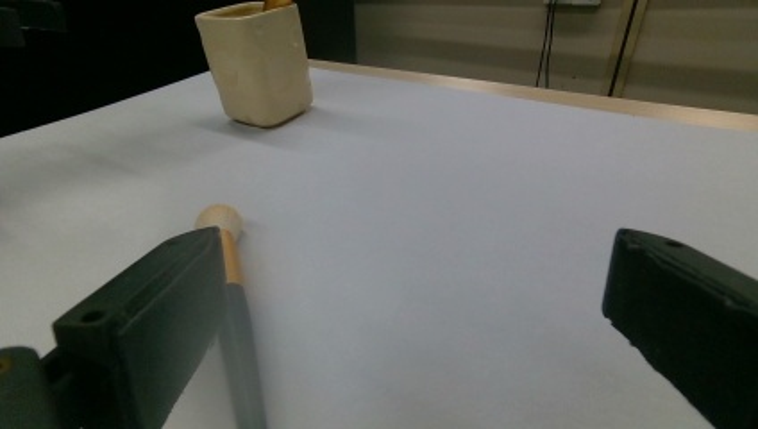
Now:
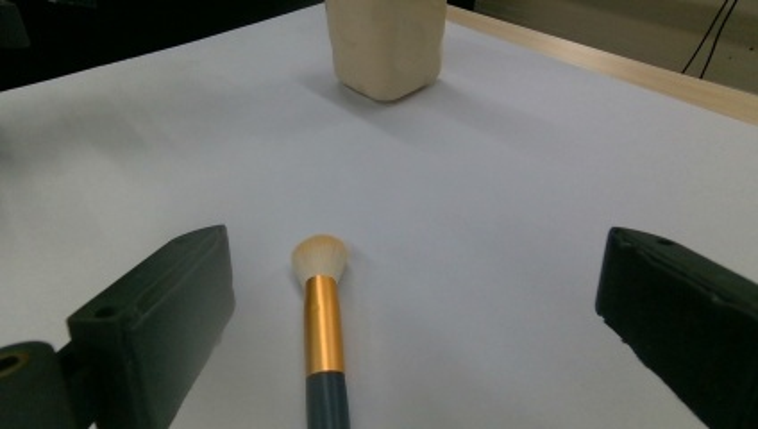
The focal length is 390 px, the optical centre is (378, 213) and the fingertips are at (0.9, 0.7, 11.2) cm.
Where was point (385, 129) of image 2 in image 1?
[271, 144]
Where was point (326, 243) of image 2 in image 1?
[222, 209]
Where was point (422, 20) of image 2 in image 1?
[286, 57]
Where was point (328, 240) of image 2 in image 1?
[223, 207]
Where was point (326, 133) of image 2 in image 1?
[221, 154]
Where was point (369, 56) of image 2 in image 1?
[248, 89]
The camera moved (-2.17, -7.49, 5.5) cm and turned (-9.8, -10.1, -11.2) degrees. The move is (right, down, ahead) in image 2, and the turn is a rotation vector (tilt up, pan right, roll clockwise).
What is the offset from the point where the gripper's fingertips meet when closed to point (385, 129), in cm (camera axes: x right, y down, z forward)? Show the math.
Same point in image 1: (271, 144)
Lens distortion: small
Without the rotation = (271, 144) rotated by (9.8, 10.1, 11.2) degrees = (361, 62)
Parallax in y = 62 - 129 = -67 px
Pixels from centre = 62 - 213 = -151 px
Depth = (focal length · move down - pixels from centre · move ahead) / parallax = (390 · (-7.49) - (-151) · 5.5) / (-67) = (-2921.1 - (-830.5)) / (-67) = -2090.6 / (-67) = 31.2 cm
Right of the camera = (x - centre x) · depth / focal length = (385 - 378) · 31.2 / 390 = 0.6 cm
Down from the camera = (y - centre y) · depth / focal length = (129 - 213) · 31.2 / 390 = -6.7 cm
Offset = (right, down, depth) - fingertips = (0.6, -6.7, 31.2) - (0.9, 0.7, 11.2) = (-0.3, -7.4, 20.0) cm
Between the fingers? no
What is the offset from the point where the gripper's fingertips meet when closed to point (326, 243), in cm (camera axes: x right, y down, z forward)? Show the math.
Same point in image 1: (222, 209)
Lens distortion: small
Without the rotation = (222, 209) rotated by (9.8, 10.1, 11.2) degrees = (304, 121)
Parallax in y = 121 - 243 = -122 px
Pixels from centre = 121 - 213 = -92 px
Depth = (focal length · move down - pixels from centre · move ahead) / parallax = (390 · (-7.49) - (-92) · 5.5) / (-122) = (-2921.1 - (-506)) / (-122) = -2415.1 / (-122) = 19.8 cm
Right of the camera = (x - centre x) · depth / focal length = (326 - 378) · 19.8 / 390 = -2.6 cm
Down from the camera = (y - centre y) · depth / focal length = (243 - 213) · 19.8 / 390 = 1.5 cm
Offset = (right, down, depth) - fingertips = (-2.6, 1.5, 19.8) - (0.9, 0.7, 11.2) = (-3.5, 0.8, 8.6) cm
Between the fingers? no
